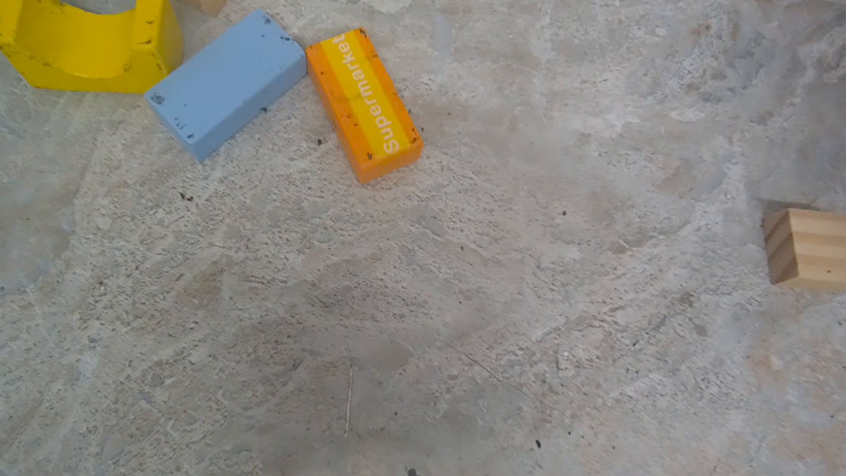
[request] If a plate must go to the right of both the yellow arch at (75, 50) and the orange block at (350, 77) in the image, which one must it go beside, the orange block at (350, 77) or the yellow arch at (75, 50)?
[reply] The orange block.
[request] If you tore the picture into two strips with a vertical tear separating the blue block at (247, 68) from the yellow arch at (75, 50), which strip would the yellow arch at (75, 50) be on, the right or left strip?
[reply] Left.
